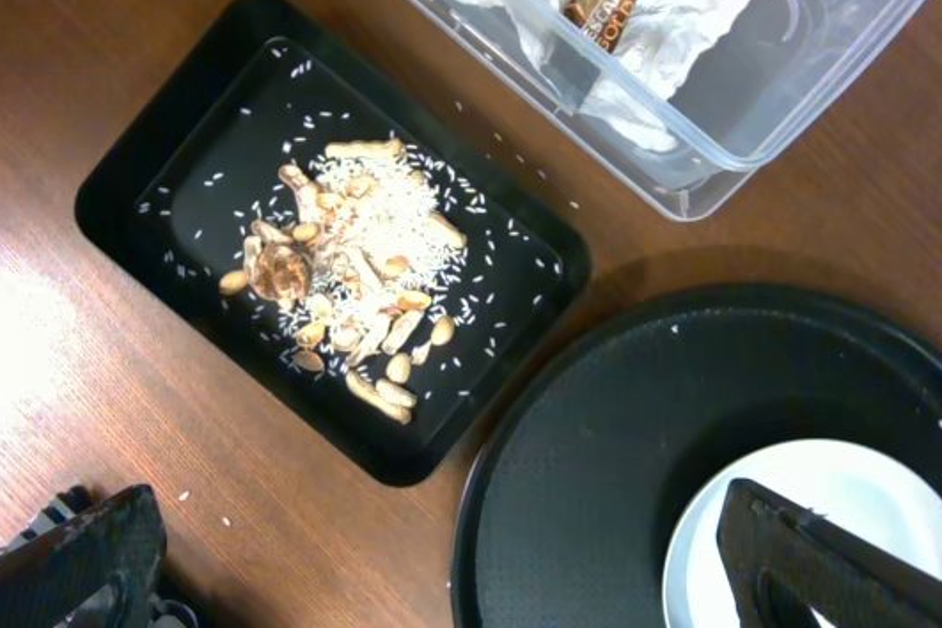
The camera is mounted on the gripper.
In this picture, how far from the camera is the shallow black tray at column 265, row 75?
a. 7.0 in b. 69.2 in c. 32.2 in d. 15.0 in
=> d.
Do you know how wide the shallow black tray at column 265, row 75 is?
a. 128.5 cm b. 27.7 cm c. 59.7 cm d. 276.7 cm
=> b.
